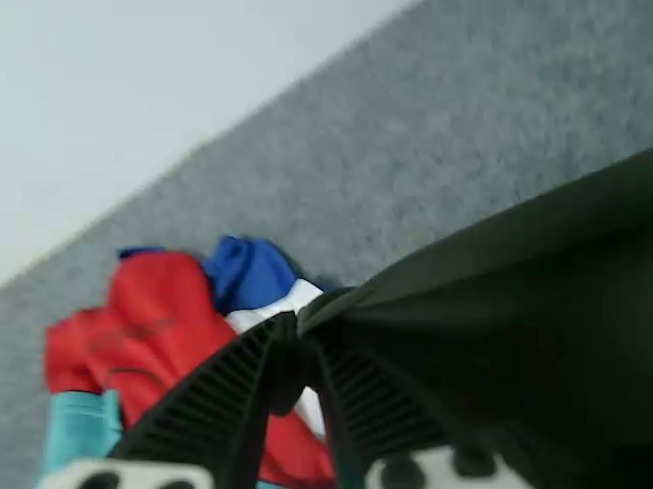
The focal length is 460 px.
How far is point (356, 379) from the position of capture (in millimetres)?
101

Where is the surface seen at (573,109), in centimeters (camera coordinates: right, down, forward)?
(17.5, -9.5, 32.5)

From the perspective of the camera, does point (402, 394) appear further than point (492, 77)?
No

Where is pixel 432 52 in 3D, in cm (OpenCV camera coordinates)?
(9.7, -17.5, 41.9)

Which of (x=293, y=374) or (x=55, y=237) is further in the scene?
(x=55, y=237)

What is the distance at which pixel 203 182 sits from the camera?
473mm

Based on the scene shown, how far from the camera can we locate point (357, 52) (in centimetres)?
46.6

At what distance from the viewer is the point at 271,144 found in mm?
454

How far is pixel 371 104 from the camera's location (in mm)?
419

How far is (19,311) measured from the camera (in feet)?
1.68

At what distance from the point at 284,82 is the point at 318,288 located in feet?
0.83

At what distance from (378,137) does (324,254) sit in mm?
116

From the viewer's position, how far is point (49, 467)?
0.33 metres

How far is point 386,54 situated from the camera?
0.45 metres

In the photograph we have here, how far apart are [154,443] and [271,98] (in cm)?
45.3

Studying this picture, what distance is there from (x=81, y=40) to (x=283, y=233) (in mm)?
239

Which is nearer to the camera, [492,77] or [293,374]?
[293,374]
